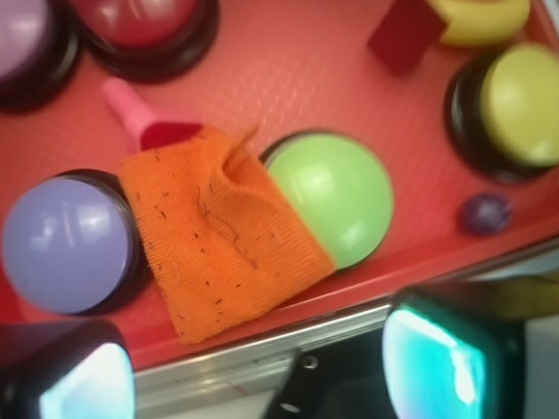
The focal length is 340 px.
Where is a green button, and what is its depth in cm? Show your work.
Location: (357, 221)
Edge pixels: (300, 134), (379, 243)
Size in pixels = sqrt((379 - 300)^2 + (243 - 134)^2) = 135 px
Physical size: about 7.6 cm
Distance from the camera = focal length * physical size / size in pixels = 340 * 7.6 / 135 = 19.1 cm
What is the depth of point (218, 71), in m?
0.227
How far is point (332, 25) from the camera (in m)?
0.229
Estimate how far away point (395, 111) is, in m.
0.228
